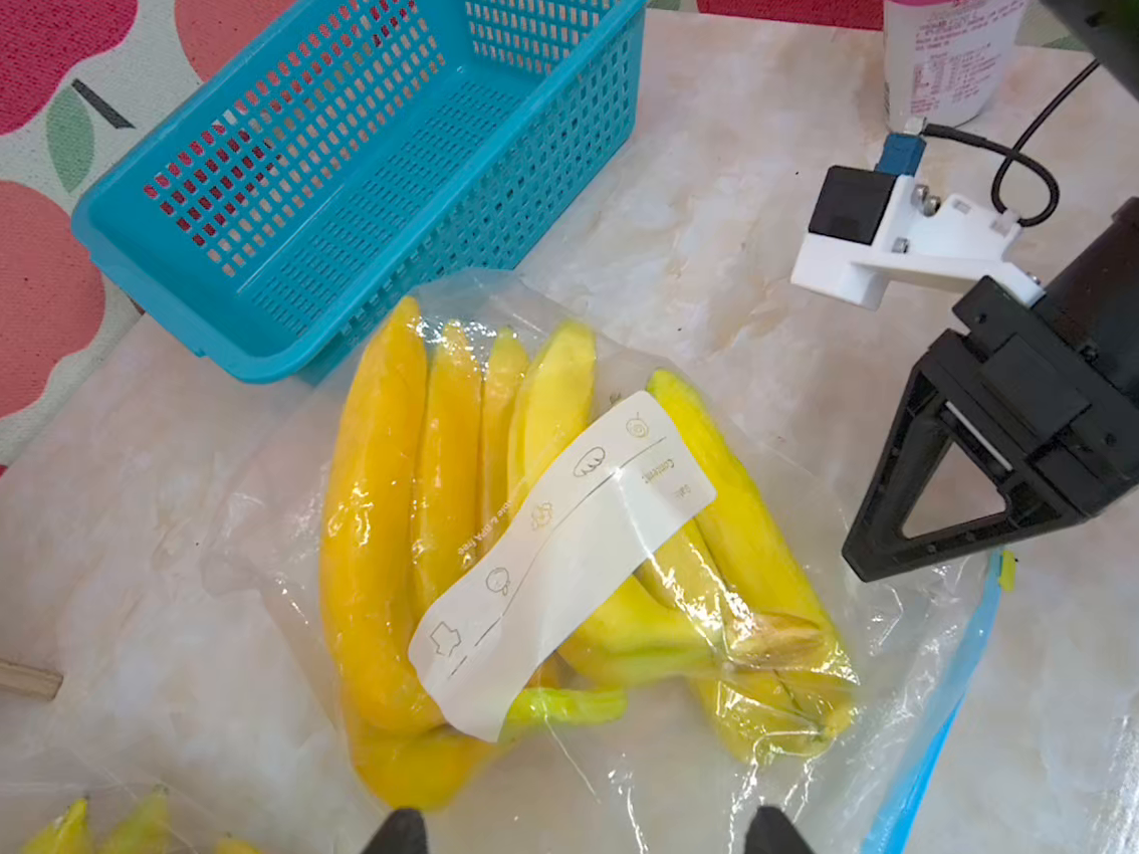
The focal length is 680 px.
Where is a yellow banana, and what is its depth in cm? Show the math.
Pixel: (377, 445)
Endpoints: (367, 346), (385, 731)
Apparent size = √((385 − 367)² + (731 − 346)²) = 385 px
Physical size ≈ 15.5 cm
Depth = focal length × physical size / apparent size = 680 × 15.5 / 385 = 27.4 cm
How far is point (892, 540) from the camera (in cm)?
24.8
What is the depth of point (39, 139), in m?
0.491
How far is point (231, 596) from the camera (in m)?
0.402
